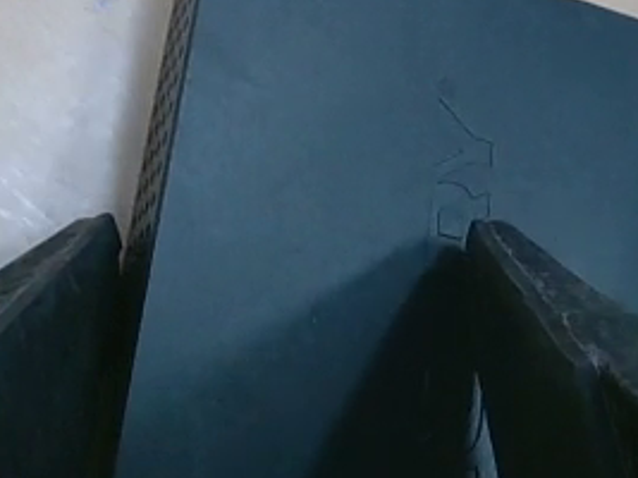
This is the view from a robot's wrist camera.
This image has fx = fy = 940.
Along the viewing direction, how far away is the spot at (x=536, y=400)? About 93mm.
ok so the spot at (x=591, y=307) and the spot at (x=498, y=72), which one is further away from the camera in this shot The spot at (x=498, y=72).
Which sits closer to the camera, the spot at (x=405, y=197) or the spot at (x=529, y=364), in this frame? The spot at (x=529, y=364).
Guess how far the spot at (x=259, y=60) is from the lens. About 143mm.
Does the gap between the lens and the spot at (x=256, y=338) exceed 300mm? No.
